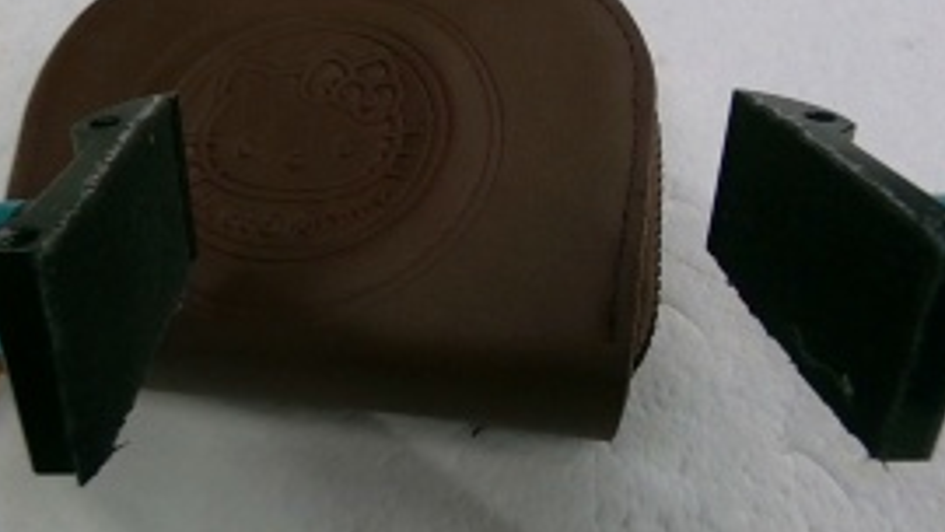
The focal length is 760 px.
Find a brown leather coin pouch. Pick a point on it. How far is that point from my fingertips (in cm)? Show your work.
Where the fingertips would meet: at (450, 240), depth ~ 11.2 cm
Brown leather coin pouch: at (411, 75), depth ~ 12.7 cm
Ahead = object depth - fingertip depth = 12.7 - 11.2 = 1.5 cm
Right of the fingertips ~ -0.5 cm
Down from the fingertips ~ -2.6 cm
Total distance = sqrt(ahead**2 + right**2 + down**2) = sqrt(1.5**2 + (-0.5)**2 + (-2.6)**2) = 3.0 cm
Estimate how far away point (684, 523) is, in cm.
11.3
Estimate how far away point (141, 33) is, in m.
0.137
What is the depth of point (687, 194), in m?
0.141
